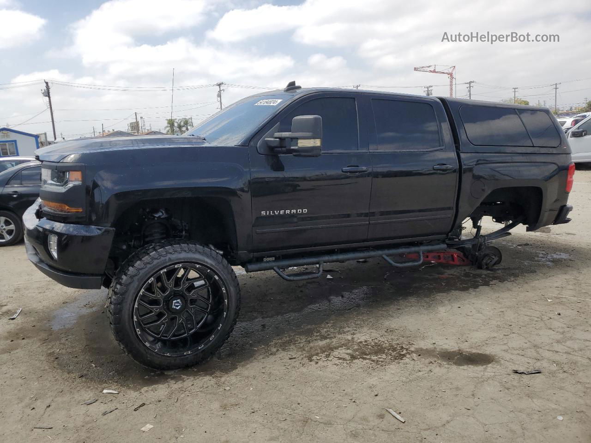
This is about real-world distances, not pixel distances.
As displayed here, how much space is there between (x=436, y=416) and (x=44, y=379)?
8.41 feet

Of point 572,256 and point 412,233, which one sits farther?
point 572,256

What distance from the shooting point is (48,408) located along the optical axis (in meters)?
2.72

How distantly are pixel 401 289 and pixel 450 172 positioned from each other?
1346 mm

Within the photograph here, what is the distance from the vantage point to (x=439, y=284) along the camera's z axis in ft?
16.3

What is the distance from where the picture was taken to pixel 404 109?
4.29m

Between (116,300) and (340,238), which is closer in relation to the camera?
(116,300)

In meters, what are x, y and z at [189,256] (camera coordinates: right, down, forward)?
(-0.74, 0.24, 3.13)

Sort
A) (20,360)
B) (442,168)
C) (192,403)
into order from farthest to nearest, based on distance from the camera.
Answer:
(442,168) > (20,360) > (192,403)

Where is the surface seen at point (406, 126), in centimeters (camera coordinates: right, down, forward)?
(105, -90, 425)

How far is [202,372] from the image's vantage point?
315cm

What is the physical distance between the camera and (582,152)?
13.9m

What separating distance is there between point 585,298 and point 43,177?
494 centimetres

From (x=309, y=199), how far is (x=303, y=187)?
4.5 inches

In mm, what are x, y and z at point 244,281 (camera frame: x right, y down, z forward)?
(-587, 694, 5227)

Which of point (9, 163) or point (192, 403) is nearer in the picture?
point (192, 403)

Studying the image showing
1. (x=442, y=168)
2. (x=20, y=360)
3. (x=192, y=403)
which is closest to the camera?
(x=192, y=403)

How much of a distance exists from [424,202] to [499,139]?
1.28 metres

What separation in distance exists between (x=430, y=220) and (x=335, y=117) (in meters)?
1.39

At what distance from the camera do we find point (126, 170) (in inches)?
119

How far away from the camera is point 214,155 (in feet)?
10.9

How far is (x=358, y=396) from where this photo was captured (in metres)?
2.79

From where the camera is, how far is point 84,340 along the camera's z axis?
369 cm
